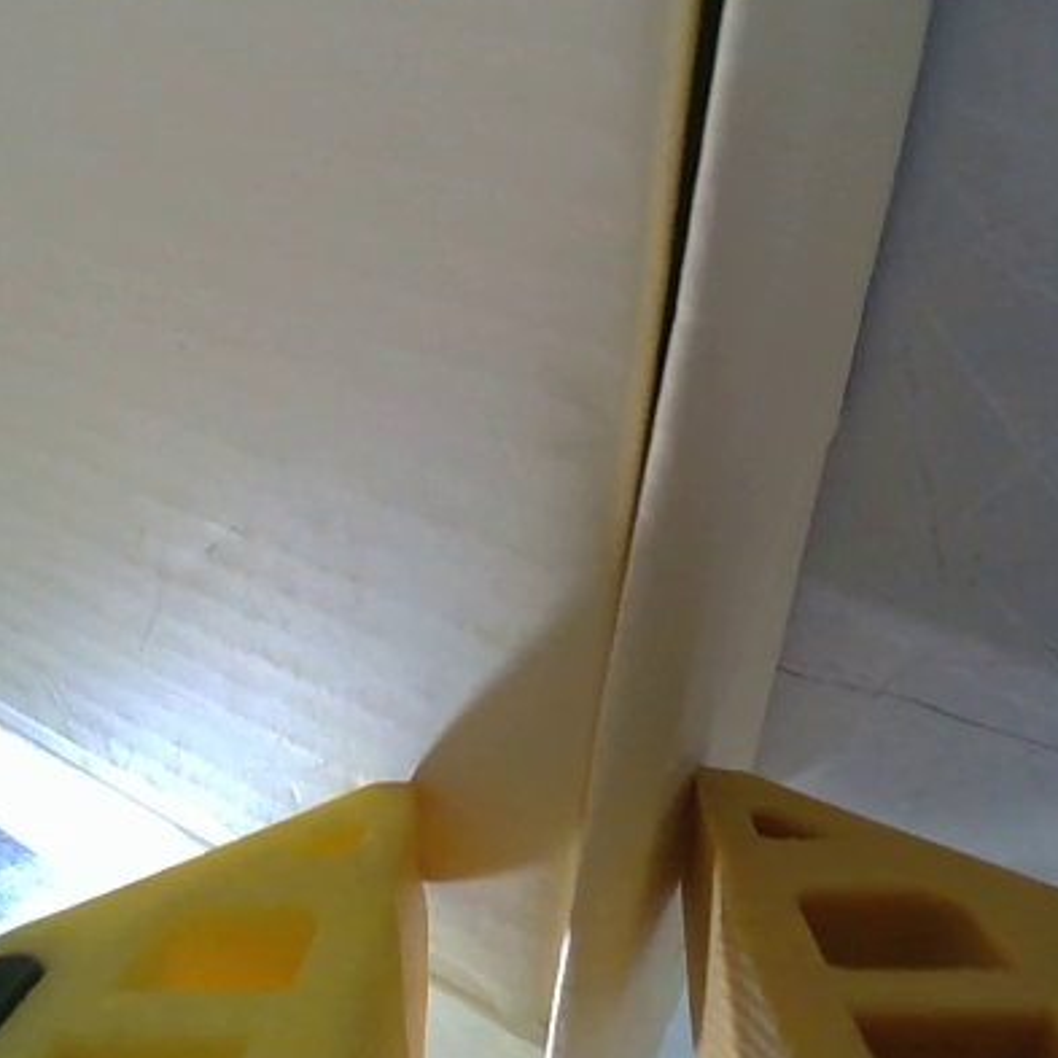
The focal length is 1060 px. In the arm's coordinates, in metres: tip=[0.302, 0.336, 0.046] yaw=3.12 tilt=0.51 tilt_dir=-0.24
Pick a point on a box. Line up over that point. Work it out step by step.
Box: at (227, 275)
Going straight down, the gripper lands at: (554, 837)
Offset right in the image ≈ -0.040 m
Offset up in the image ≈ 0.044 m
Image right, in the arm's axes = (cos(yaw), sin(yaw)) = (cos(3.12), sin(3.12)) = (-1.000, 0.022)
Image up, in the arm's axes = (-sin(yaw), cos(yaw)) = (-0.022, -1.000)
Move = offset right * image right + offset up * image up = -0.040 * (-1.000, 0.022) + 0.044 * (-0.022, -1.000) = (0.039, -0.045) m
Goal = tip + move = (0.302, 0.336) + (0.039, -0.045) = (0.341, 0.291) m
Distance to move = sqrt(0.039^2 + (-0.045)^2) = 0.060 m
Lined up already (within 0.02 m)? 0.060 >= 0.02, so no
